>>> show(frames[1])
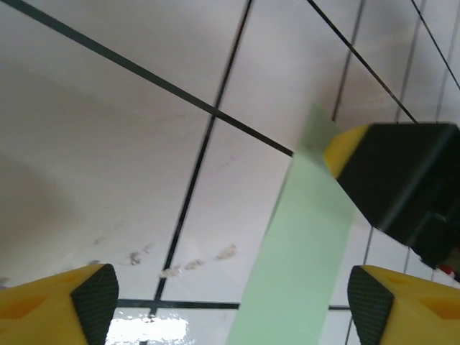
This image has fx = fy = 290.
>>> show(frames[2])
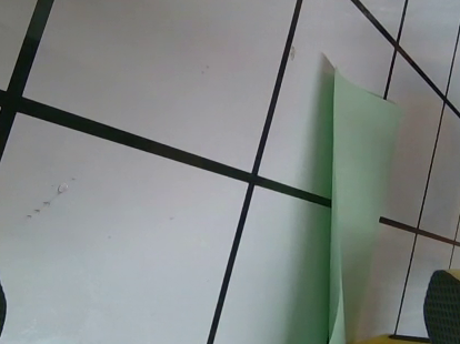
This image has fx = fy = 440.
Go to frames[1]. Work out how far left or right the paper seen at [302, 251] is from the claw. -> The lateral offset of the paper seen at [302, 251] from the gripper fingertips is 5.1 cm to the right.
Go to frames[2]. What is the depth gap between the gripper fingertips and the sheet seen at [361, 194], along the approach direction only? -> Projected onto the approach axis, the distance from the fingertips to the sheet seen at [361, 194] comes to 13.5 cm.
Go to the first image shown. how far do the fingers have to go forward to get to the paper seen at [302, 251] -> The axial distance from the jaws to the paper seen at [302, 251] is 8.9 cm.
